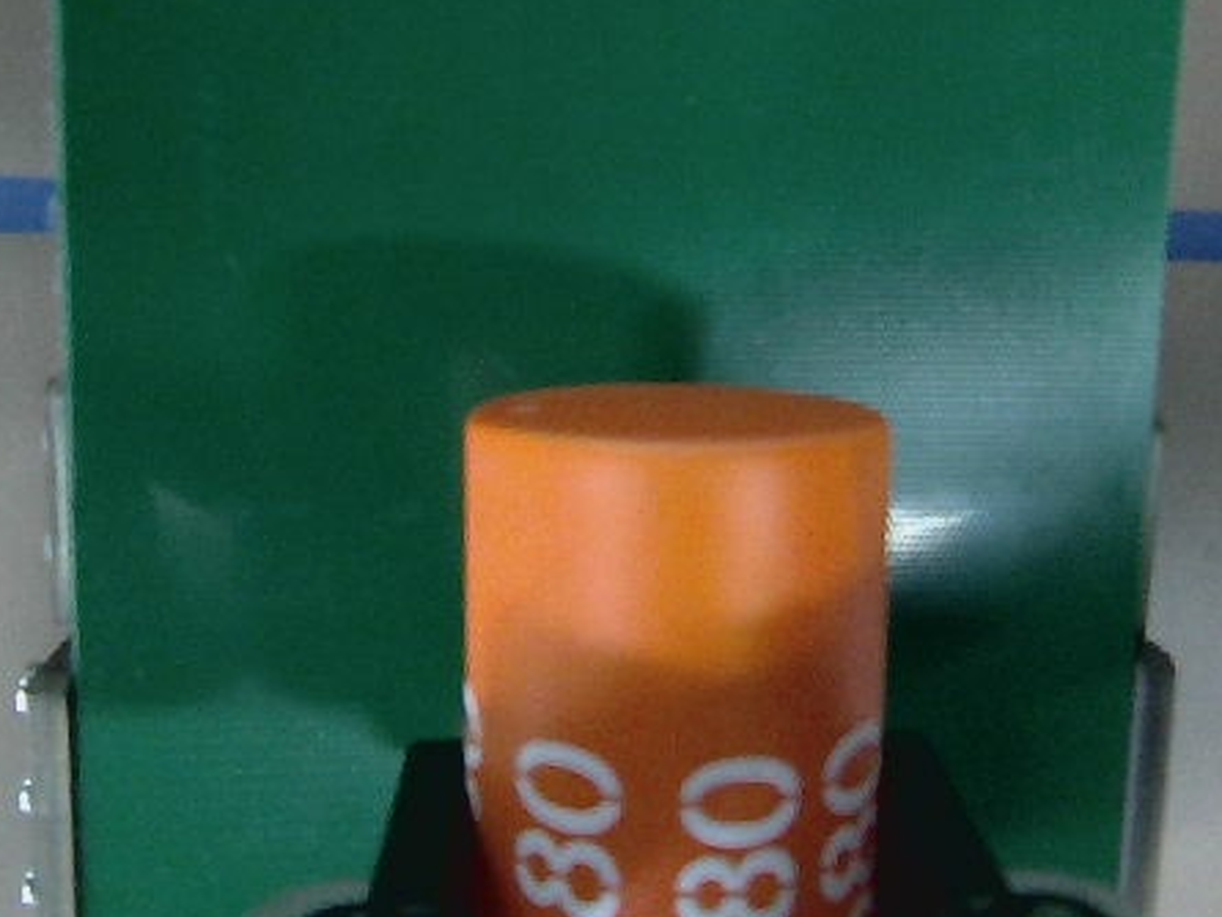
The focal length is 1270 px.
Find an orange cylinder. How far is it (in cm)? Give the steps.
Position in the image: (676, 572)
Opposite edges: (468, 690), (882, 690)
Size in the image = 882 - 468 = 414 px
Physical size: about 4.3 cm
Distance from the camera = focal length * physical size / size in the image = 1270 * 4.3 / 414 = 13.2 cm
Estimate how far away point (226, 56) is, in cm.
16.4
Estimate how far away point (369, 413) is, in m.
0.171
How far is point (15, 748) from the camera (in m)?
0.248
